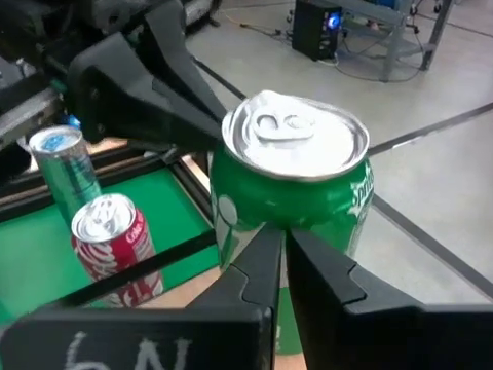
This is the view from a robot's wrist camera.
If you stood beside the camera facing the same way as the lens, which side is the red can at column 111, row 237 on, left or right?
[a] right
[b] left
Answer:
[b]
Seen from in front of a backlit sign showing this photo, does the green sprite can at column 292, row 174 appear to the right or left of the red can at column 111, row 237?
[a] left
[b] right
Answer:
[b]
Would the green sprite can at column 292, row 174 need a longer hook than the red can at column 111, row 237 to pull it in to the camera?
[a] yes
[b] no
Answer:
[b]
